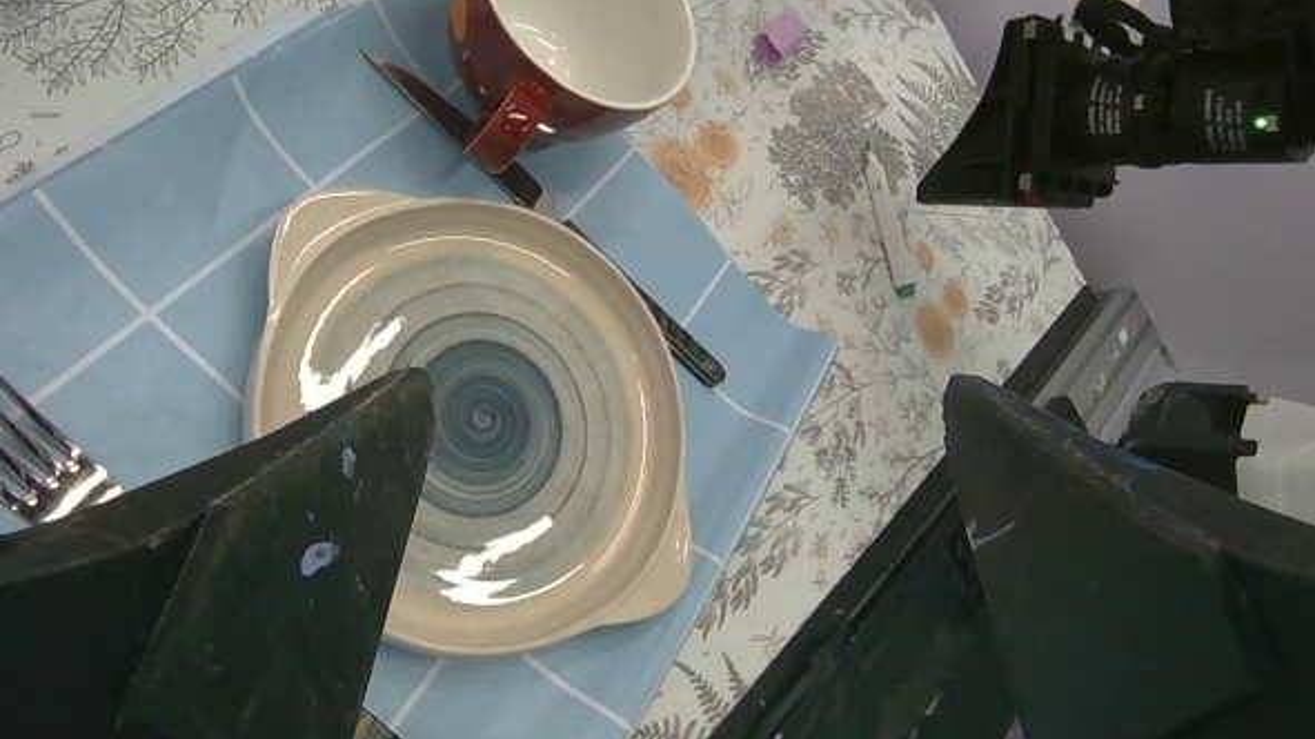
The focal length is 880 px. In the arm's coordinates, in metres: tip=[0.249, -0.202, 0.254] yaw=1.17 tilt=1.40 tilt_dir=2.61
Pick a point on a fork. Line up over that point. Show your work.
Fork: pixel (52, 479)
Spot straight below the gripper: (301, 564)
Gap right in the image ≈ -0.081 m
Gap up in the image ≈ 0.016 m
Image right, in the arm's axes = (cos(yaw), sin(yaw)) = (cos(1.17), sin(1.17)) = (0.390, 0.921)
Image up, in the arm's axes = (-sin(yaw), cos(yaw)) = (-0.921, 0.390)
Move = gap right · image right + gap up · image up = -0.081 · (0.390, 0.921) + 0.016 · (-0.921, 0.390) = (-0.046, -0.068) m
Target = tip + move = (0.249, -0.202) + (-0.046, -0.068) = (0.203, -0.270) m
Length of the move = √((-0.046)² + (-0.068)²) = 0.082 m
Already lined up (within 0.02 m)? 0.082 ≥ 0.02, so no
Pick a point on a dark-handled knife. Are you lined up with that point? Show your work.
Dark-handled knife: pixel (526, 183)
Spot straight below the gripper: (301, 564)
Gap right in the image ≈ 0.065 m
Gap up in the image ≈ 0.183 m
Image right, in the arm's axes = (cos(yaw), sin(yaw)) = (cos(1.17), sin(1.17)) = (0.390, 0.921)
Image up, in the arm's axes = (-sin(yaw), cos(yaw)) = (-0.921, 0.390)
Move = gap right · image right + gap up · image up = 0.065 · (0.390, 0.921) + 0.183 · (-0.921, 0.390) = (-0.143, 0.131) m
Target = tip + move = (0.249, -0.202) + (-0.143, 0.131) = (0.106, -0.071) m
Length of the move = √((-0.143)² + 0.131²) = 0.194 m
Lined up (within 0.02 m)? 0.194 ≥ 0.02, so no
